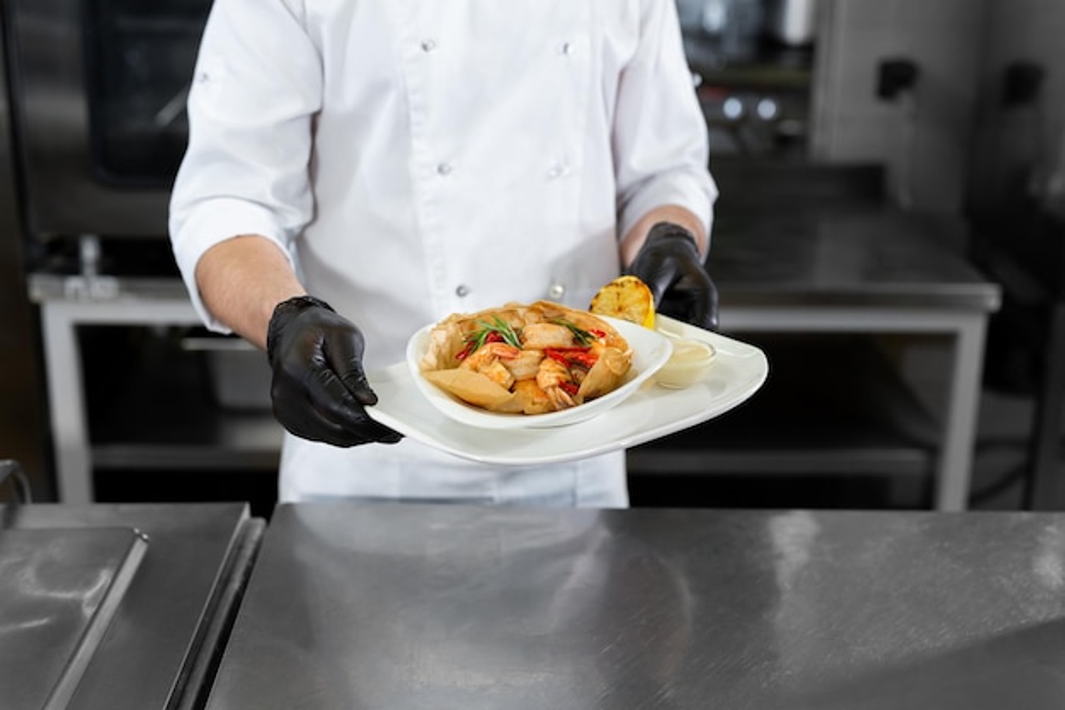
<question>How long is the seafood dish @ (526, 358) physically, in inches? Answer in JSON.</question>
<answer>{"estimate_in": 6.2}</answer>
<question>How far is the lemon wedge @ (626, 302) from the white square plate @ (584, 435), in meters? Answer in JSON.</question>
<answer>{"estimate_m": 0.164}</answer>
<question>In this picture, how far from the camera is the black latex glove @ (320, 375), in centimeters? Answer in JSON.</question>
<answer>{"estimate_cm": 140.0}</answer>
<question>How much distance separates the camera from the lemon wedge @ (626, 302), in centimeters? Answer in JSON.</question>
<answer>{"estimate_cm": 152.1}</answer>
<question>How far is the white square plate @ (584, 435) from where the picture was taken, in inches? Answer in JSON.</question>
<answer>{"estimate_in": 55.0}</answer>
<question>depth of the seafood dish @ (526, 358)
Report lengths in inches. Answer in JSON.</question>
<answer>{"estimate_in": 55.7}</answer>
